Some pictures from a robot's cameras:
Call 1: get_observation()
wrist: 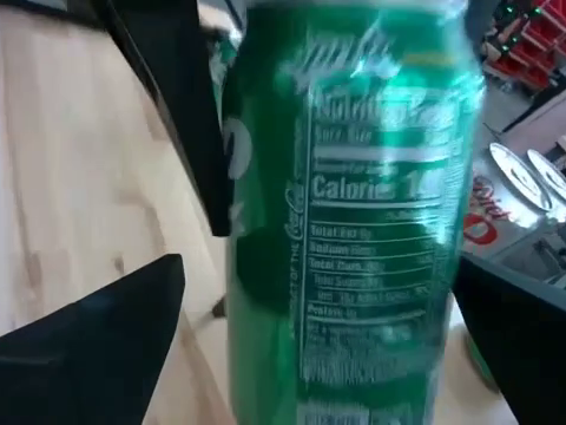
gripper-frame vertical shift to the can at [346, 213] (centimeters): up by 2.8
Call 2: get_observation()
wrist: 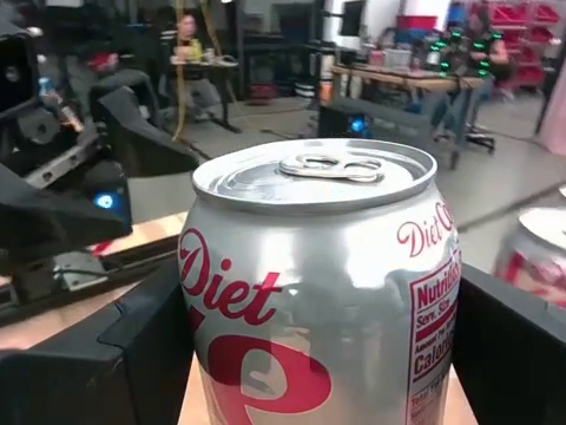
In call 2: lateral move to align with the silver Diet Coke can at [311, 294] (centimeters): left by 0.7
